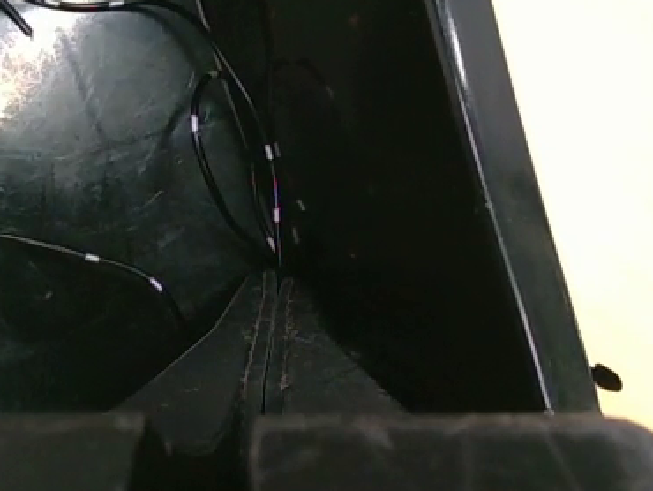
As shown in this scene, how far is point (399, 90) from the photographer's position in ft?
0.30

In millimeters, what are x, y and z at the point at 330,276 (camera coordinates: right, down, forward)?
(1, 6, 132)

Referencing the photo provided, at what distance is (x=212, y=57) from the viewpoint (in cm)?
14.4

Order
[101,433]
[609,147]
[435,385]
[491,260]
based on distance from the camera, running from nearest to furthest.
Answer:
[101,433], [491,260], [435,385], [609,147]

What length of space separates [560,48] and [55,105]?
0.13 m

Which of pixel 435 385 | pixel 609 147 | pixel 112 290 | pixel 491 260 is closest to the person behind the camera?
pixel 491 260

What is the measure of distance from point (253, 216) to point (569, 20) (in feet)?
0.34

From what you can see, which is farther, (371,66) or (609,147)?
(609,147)

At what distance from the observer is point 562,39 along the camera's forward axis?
183 millimetres

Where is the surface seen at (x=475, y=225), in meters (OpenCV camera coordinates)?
(0.018, -0.003, 0.086)

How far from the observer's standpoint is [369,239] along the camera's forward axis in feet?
0.37

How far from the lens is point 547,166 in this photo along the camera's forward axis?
184mm

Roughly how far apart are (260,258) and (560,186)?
87 mm

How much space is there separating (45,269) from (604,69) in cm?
15.3

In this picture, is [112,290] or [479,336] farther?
[112,290]

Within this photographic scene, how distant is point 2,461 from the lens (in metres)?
0.03

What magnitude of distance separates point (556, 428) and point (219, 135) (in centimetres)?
12.1

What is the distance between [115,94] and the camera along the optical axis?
137 millimetres

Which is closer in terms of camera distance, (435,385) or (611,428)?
(611,428)

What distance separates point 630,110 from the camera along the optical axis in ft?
0.64

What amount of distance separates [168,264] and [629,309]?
134 mm

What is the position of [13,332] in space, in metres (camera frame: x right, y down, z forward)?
(-0.061, 0.017, 0.133)

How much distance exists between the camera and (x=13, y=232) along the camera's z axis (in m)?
0.13
